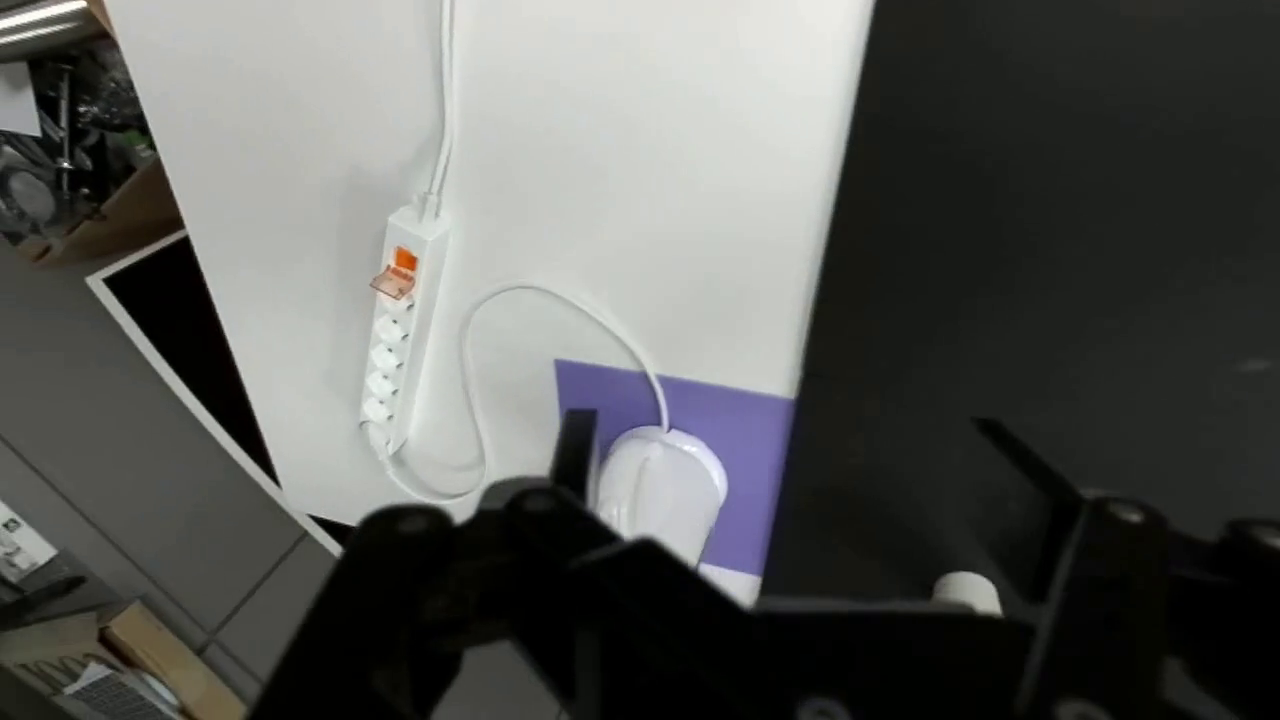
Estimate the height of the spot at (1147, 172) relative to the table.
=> About 0.0 cm.
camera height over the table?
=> About 58.0 cm.
